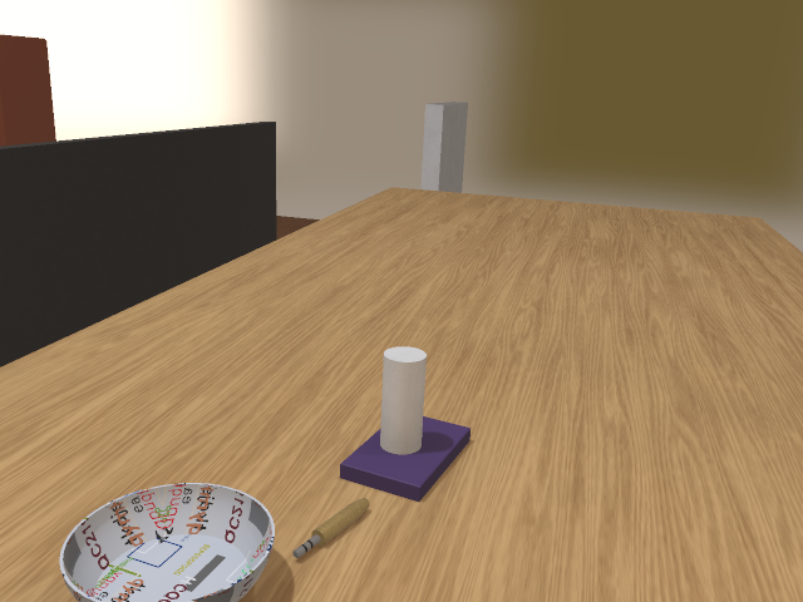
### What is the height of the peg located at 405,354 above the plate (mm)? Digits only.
50

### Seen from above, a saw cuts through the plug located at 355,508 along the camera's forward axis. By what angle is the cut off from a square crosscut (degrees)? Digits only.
56

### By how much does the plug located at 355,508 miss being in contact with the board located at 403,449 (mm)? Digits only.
17

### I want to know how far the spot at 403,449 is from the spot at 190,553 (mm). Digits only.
116

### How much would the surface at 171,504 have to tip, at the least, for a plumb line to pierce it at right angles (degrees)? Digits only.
66

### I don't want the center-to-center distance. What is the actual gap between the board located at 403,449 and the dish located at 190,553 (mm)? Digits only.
65

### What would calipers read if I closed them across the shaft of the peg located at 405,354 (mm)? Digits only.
21

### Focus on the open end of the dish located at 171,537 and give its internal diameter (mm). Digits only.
72

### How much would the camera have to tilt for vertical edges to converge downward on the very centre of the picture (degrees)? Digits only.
73

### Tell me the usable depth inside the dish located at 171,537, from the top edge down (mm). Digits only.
18

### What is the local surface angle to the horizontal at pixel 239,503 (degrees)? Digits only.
74

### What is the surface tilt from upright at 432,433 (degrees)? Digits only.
90

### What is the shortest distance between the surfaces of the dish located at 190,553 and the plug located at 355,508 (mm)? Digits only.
15

